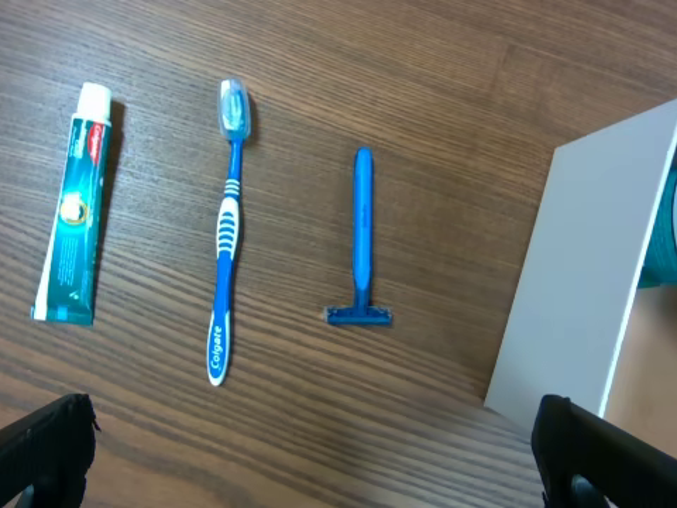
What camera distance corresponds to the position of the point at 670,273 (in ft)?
0.863

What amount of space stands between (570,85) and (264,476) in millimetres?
338

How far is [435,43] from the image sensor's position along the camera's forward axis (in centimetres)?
31.6

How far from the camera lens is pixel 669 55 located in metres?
0.343

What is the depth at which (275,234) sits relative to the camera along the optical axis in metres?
0.295

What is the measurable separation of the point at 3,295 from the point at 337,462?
0.767ft

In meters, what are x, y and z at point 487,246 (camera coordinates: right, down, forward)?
(0.101, -0.005, 0.316)

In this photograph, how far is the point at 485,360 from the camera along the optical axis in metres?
0.313

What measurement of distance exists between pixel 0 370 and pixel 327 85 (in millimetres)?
273

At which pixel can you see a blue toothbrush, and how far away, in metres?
[229, 232], 0.279 metres

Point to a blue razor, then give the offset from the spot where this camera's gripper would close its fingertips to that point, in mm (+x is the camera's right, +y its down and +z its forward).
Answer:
(360, 242), offset (19, -42, 197)

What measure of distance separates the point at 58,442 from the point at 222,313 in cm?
20.1

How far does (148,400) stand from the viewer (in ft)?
0.918

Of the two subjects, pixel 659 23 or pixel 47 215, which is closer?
pixel 47 215

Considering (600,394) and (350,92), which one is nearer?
(600,394)

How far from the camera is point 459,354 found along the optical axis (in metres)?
0.311

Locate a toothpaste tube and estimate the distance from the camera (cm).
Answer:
[76, 205], 26.1 cm

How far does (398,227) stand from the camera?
1.008 ft

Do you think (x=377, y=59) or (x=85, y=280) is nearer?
(x=85, y=280)

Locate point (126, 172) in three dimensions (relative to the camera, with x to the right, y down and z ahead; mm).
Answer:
(-134, -51, 282)
